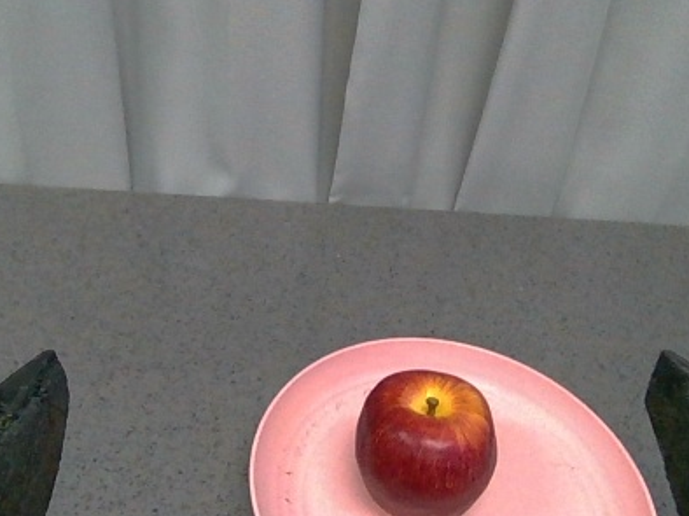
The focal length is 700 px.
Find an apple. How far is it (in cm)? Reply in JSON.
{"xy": [424, 424], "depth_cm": 36.1}
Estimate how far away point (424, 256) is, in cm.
63.6
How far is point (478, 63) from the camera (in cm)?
63.1
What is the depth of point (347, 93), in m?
0.629
